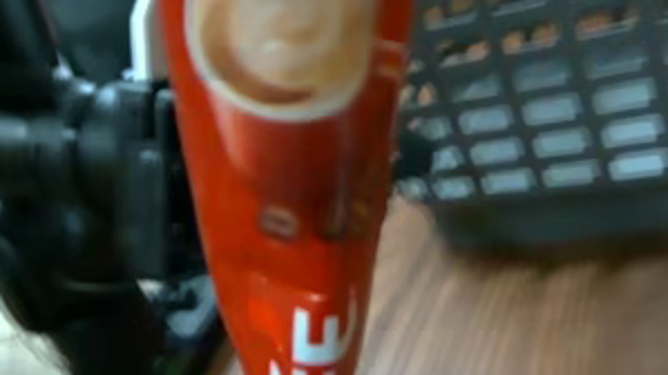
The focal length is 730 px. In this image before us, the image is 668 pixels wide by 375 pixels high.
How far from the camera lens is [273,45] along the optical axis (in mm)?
63

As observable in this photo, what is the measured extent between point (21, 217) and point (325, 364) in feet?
1.029

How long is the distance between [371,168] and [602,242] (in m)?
0.399

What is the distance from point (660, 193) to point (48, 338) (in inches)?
13.52

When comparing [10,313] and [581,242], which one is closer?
[10,313]

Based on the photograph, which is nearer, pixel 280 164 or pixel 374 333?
pixel 280 164

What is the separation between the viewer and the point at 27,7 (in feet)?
0.947

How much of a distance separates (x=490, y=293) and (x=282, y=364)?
1.232 feet

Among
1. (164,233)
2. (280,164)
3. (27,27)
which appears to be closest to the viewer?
(280,164)

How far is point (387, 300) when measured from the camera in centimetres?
46.3

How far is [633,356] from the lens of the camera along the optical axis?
358 mm

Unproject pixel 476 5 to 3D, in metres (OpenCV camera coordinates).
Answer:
(0.071, -0.091, 0.360)

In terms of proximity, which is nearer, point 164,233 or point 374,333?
point 164,233

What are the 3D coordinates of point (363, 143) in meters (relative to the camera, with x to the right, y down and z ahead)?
(0.003, -0.004, 0.068)

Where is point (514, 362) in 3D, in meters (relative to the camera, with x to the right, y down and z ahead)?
(0.092, 0.090, 0.380)

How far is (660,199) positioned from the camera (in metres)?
0.412

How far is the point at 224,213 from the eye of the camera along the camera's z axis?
72 millimetres

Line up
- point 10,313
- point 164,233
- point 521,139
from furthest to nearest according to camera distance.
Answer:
point 521,139, point 10,313, point 164,233

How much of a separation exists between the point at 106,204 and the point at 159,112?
88 mm

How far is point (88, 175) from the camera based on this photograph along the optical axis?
0.968 feet

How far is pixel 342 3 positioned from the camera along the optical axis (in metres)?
0.063

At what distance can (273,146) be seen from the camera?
66 millimetres

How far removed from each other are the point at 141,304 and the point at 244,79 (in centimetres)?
37.7
